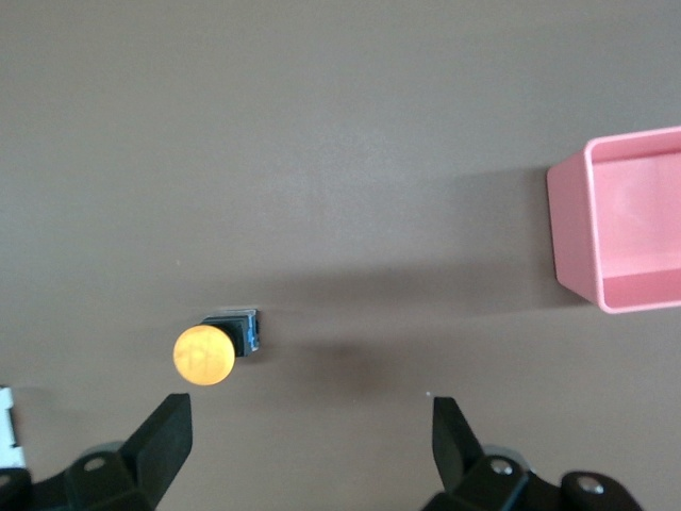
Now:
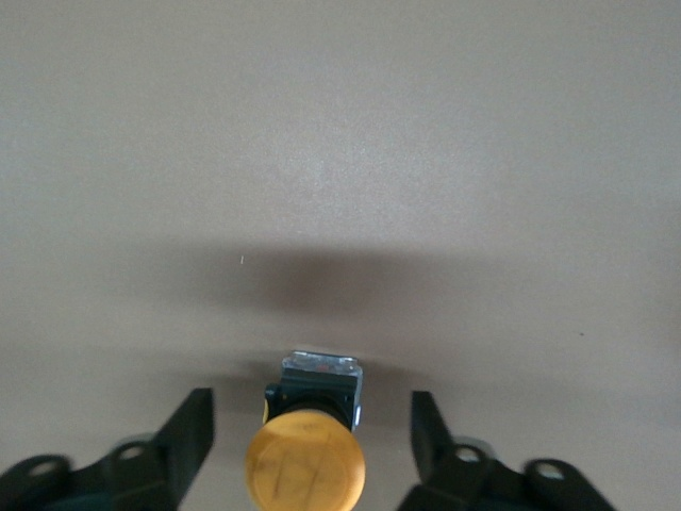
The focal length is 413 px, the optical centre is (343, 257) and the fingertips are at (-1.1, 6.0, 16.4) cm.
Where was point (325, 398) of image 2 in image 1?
[223, 325]
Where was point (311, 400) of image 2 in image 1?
[212, 325]
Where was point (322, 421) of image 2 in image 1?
[207, 328]
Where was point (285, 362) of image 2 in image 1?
[210, 315]
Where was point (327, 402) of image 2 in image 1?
[223, 326]
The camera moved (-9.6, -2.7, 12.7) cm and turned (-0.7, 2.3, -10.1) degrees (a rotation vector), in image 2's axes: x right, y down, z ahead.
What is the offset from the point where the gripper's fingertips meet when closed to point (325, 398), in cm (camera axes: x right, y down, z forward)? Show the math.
Match in image 1: (223, 325)
Lens distortion: small
Without the rotation = (223, 325) rotated by (0.7, -2.3, 10.1) degrees = (195, 297)
Shift in x = 195 − 325 = -130 px
Pixels from centre = 195 − 343 = -148 px
Depth = (focal length × move right − pixels from centre × move ahead) / shift = (413 × (-9.6) − (-148) × 12.7) / (-130) = (-3964.8 − (-1879.6)) / (-130) = -2085.2 / (-130) = 16.0 cm
Right of the camera = (x − centre x) × depth / focal length = (325 − 343) × 16.0 / 413 = -0.7 cm
Down from the camera = (y − centre y) × depth / focal length = (398 − 257) × 16.0 / 413 = 5.5 cm
From the fingertips = (right, down, depth) − fingertips = (-0.7, 5.5, 16.0) − (-1.1, 6.0, 16.4) = (0.4, -0.5, -0.4) cm
If I closed now, would that point be between the fingertips? yes
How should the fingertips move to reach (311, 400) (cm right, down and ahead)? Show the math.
Match in image 1: (212, 325)
Lens distortion: small
Without the rotation = (212, 325) rotated by (0.7, -2.3, 10.1) degrees = (184, 295)
Shift in x = 184 − 311 = -127 px
Pixels from centre = 184 − 343 = -159 px
Depth = (focal length × move right − pixels from centre × move ahead) / shift = (413 × (-9.6) − (-159) × 12.7) / (-127) = (-3964.8 − (-2019.3)) / (-127) = -1945.5 / (-127) = 15.3 cm
Right of the camera = (x − centre x) × depth / focal length = (311 − 343) × 15.3 / 413 = -1.2 cm
Down from the camera = (y − centre y) × depth / focal length = (400 − 257) × 15.3 / 413 = 5.3 cm
From the fingertips = (right, down, depth) − fingertips = (-1.2, 5.3, 15.3) − (-1.1, 6.0, 16.4) = (-0.1, -0.7, -1.1) cm
If I closed now, would that point be between the fingertips? yes
